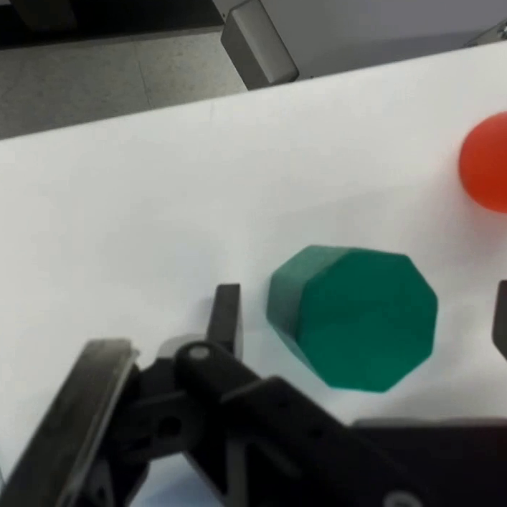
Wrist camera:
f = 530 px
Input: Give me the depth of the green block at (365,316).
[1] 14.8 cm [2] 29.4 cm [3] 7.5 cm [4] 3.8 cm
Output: 1
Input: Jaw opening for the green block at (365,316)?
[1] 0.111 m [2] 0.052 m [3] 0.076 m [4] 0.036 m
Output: 2
